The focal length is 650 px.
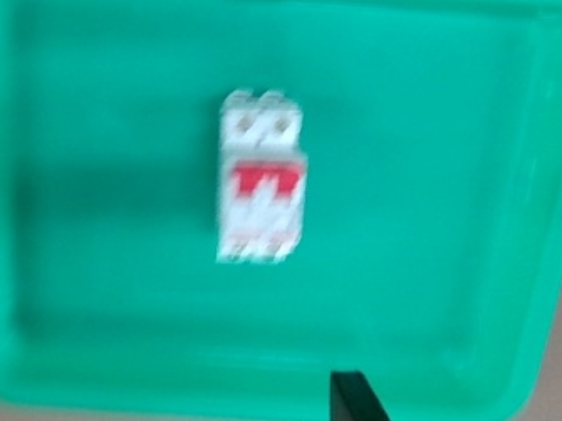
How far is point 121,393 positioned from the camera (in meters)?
0.384

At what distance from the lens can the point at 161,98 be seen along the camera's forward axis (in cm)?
34.6

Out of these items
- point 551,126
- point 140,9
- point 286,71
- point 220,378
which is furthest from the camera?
point 220,378

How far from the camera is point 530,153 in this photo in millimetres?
383

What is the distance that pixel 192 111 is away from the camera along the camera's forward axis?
0.351 meters

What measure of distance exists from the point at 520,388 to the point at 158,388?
8.36 inches

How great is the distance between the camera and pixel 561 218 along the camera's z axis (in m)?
0.380

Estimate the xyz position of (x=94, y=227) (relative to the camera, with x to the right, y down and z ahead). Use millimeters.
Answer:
(-108, 10, 370)

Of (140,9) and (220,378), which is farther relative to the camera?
(220,378)

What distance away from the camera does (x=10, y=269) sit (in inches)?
14.48

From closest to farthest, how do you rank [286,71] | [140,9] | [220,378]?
[140,9], [286,71], [220,378]

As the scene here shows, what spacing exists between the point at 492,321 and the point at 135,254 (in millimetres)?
219

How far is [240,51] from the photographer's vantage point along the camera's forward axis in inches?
13.47

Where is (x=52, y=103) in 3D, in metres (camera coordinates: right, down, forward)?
(-0.124, -0.058, 0.338)

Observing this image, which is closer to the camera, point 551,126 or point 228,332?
point 551,126

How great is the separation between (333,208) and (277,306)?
70 mm

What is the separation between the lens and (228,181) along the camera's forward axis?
0.984 ft

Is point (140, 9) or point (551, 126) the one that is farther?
point (551, 126)

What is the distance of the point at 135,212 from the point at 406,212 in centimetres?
15.7

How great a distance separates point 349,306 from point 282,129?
14.1 centimetres

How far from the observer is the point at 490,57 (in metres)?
0.361

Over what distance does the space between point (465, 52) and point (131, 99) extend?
18.1 cm

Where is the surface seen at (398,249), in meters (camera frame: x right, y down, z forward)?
(0.067, 0.022, 0.399)
